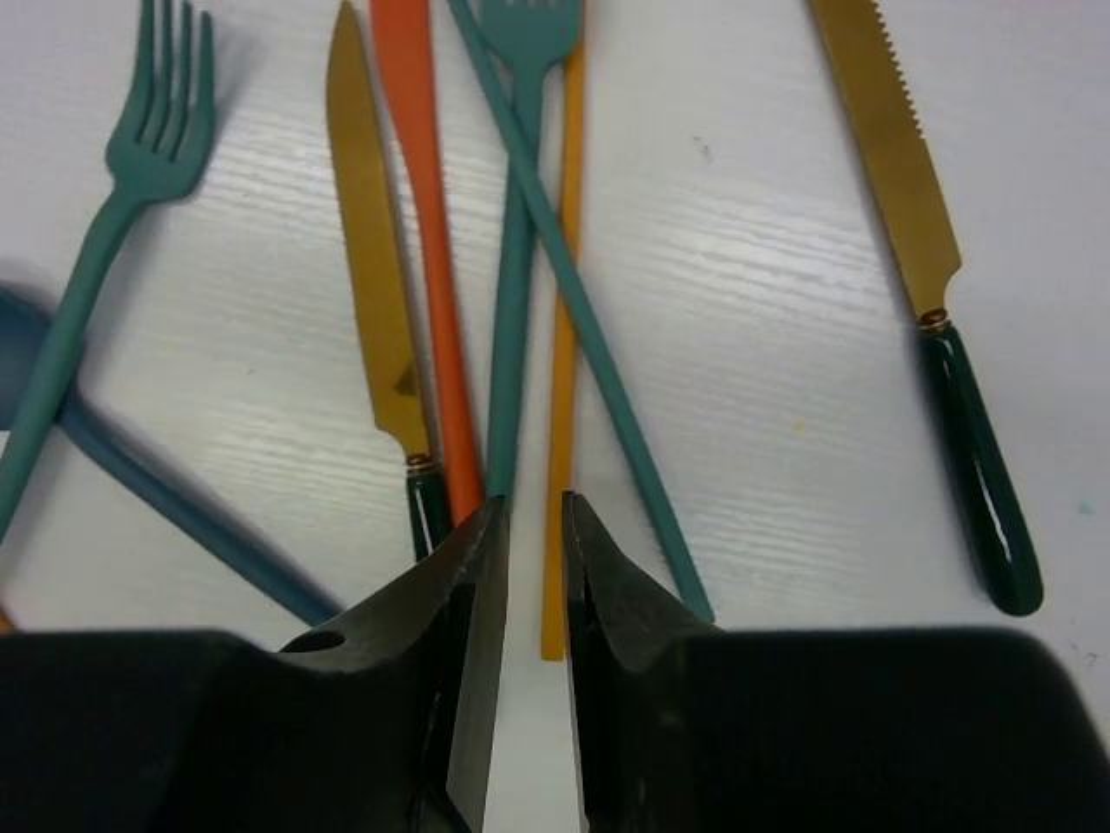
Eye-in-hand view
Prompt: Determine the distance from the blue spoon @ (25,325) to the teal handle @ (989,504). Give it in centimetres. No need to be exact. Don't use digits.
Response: twenty-five centimetres

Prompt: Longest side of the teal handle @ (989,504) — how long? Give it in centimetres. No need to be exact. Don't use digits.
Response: eight centimetres

